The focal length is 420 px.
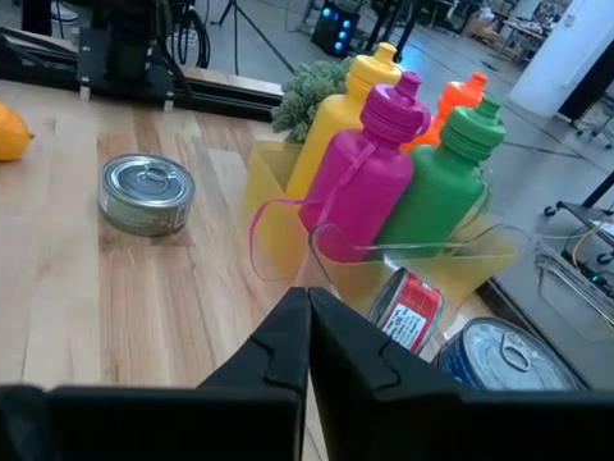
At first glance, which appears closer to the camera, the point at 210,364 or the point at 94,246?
the point at 210,364

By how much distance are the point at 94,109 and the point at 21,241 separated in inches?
9.90

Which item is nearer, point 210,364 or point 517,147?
point 210,364

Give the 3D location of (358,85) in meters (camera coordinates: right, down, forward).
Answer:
(0.045, -0.129, 0.377)

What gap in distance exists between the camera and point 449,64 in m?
5.70

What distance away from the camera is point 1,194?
33.5cm

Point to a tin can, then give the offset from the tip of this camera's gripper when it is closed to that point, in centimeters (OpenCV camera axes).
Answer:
[146, 192], offset (-14.3, -5.3, 24.9)

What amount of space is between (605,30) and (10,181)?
633.1cm

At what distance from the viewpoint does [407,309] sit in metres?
0.29

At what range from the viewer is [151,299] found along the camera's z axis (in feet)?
1.03

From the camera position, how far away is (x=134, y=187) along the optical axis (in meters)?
0.36

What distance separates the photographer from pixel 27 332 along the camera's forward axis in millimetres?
255

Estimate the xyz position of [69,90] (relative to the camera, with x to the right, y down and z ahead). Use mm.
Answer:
(-306, -181, 509)

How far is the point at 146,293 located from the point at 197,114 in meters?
0.35

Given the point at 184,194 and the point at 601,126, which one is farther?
the point at 601,126

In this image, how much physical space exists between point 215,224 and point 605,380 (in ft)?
1.28

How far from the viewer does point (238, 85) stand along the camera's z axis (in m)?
0.71

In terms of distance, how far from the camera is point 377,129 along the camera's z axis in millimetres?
314
